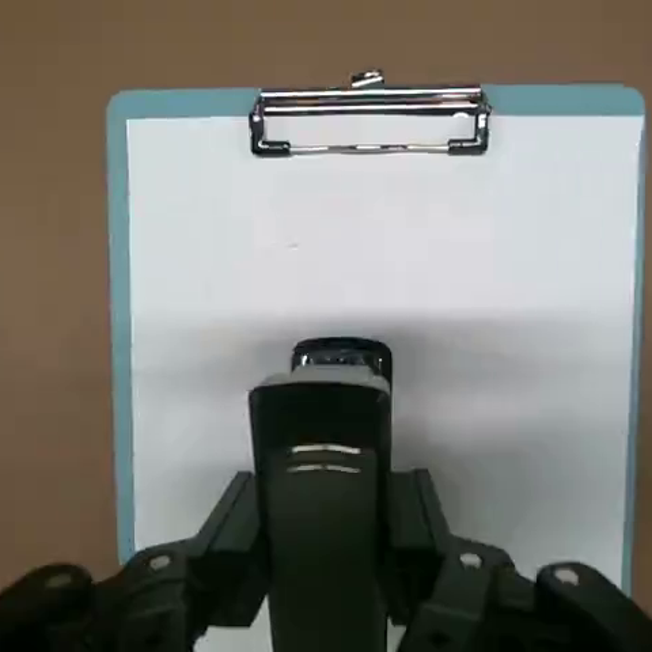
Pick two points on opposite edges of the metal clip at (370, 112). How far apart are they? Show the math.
Real size ≈ 9.5 cm
Endpoints: (250, 113), (489, 112)
Apparent size = √((489 - 250)² + (113 - 112)²) = 239 px
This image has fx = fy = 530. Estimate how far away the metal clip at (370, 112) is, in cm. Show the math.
Depth = focal length · real size / apparent size = 530 · 9.5 / 239 = 21.1 cm
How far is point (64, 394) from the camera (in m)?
0.23
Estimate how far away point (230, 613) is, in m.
0.11
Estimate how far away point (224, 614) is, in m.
0.11
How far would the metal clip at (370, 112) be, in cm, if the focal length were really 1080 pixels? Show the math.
Depth = focal length · real size / apparent size = 1080 · 9.5 / 239 = 42.9 cm
